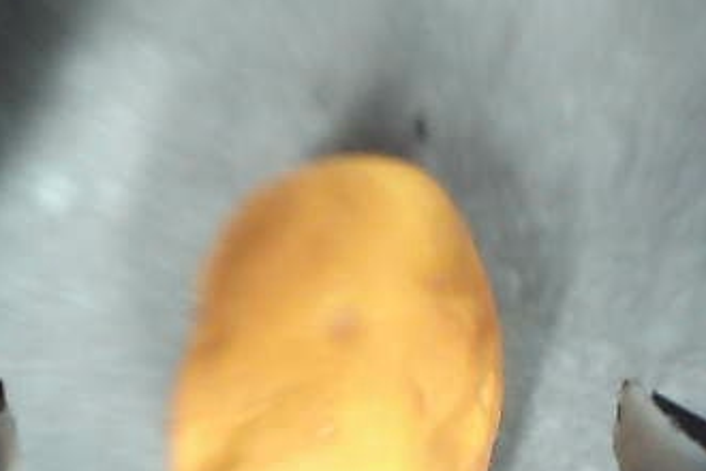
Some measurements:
- In a straight line, how far is the potato from the fingertips, in cm?
- 3.5 centimeters
